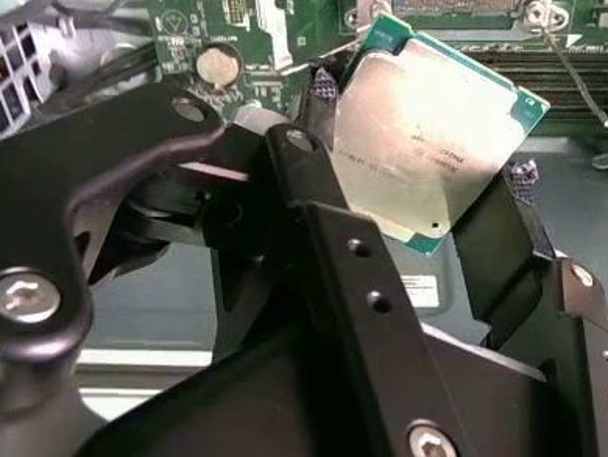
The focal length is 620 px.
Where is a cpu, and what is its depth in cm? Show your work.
Location: (440, 136)
Edges: (339, 96), (489, 181)
Apparent size = sqrt((489 - 339)^2 + (181 - 96)^2) = 172 px
Actual size: about 4.2 cm
Depth = focal length * actual size / apparent size = 620 * 4.2 / 172 = 15.1 cm
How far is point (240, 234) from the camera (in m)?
0.109
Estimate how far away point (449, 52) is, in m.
0.138
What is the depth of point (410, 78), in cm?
13.8
